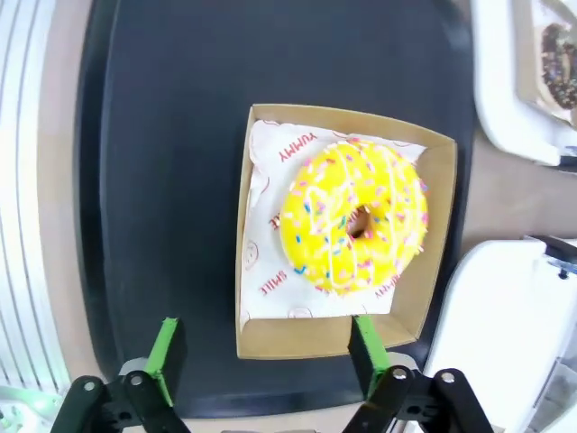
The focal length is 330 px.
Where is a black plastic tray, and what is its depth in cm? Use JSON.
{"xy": [175, 71], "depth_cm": 16.8}
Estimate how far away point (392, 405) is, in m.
0.08
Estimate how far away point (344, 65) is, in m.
0.19
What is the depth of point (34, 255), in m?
0.29
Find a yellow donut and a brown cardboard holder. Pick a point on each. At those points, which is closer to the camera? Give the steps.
Yellow donut: at (355, 175), depth ≈ 16.8 cm
Brown cardboard holder: at (265, 338), depth ≈ 19.7 cm
Compare the depths: 16.8 < 19.7
Closer: yellow donut
